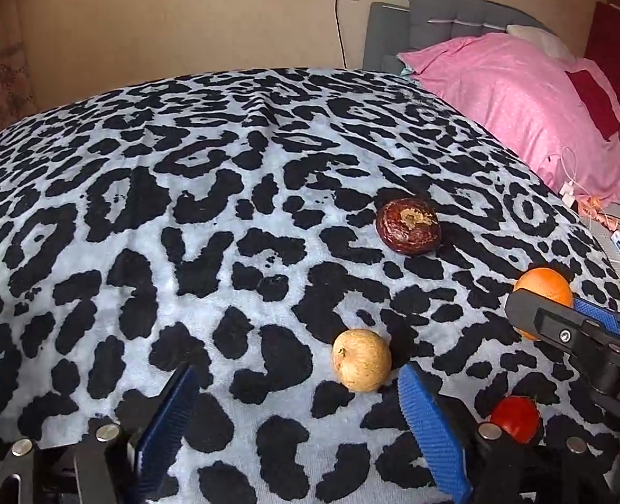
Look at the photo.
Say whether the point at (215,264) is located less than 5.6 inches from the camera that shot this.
no
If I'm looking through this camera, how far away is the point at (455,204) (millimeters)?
I'd estimate 248 millimeters.
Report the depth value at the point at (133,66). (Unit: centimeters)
Roughly 117.9 centimeters from the viewpoint.
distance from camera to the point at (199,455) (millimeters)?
Depth: 110 millimeters.
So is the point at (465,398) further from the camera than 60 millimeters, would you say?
yes
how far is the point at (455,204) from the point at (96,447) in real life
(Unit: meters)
Roughly 0.271 meters in a straight line.
